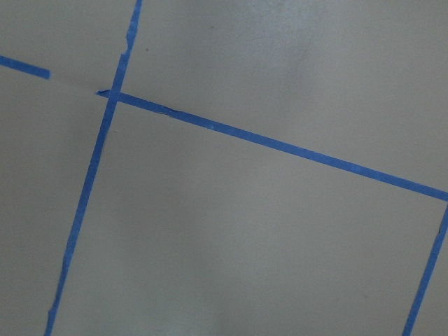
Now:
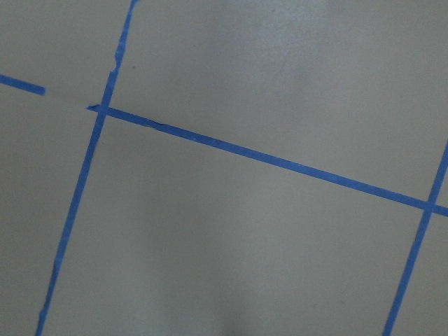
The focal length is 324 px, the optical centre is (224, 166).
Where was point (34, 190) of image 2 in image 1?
[40, 182]
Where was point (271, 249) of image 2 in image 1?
[293, 243]
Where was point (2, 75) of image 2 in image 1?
[3, 57]
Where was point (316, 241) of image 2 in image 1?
[338, 234]
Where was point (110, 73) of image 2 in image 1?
[122, 55]
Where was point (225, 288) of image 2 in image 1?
[243, 284]
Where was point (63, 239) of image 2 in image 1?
[72, 234]
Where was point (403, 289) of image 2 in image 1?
[426, 282]
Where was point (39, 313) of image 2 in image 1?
[48, 311]
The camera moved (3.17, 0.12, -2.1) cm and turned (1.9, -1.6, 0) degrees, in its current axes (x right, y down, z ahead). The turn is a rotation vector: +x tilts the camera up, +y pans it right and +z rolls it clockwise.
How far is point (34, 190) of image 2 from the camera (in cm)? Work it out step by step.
In image 1: (40, 182)
Lens distortion: small
Without the rotation = (40, 182) rotated by (-1.9, 1.6, 0) degrees = (51, 192)
Parallax in x = 51 − 34 = 17 px
Pixels from centre = 51 − 224 = -173 px
Depth = (focal length × move right − pixels from centre × move ahead) ÷ parallax = (324 × 3.17 − (-173) × (-2.1)) ÷ 17 = (1027.08 − 363.3) ÷ 17 = 663.78 ÷ 17 = 39.0 cm
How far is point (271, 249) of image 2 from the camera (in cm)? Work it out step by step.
In image 1: (293, 243)
Lens distortion: small
Without the rotation = (293, 243) rotated by (-1.9, 1.6, 0) degrees = (303, 255)
Parallax in x = 303 − 271 = 32 px
Pixels from centre = 303 − 224 = 79 px
Depth = (focal length × move right − pixels from centre × move ahead) ÷ parallax = (324 × 3.17 − 79 × (-2.1)) ÷ 32 = (1027.08 − (-165.9)) ÷ 32 = 1192.98 ÷ 32 = 37.3 cm
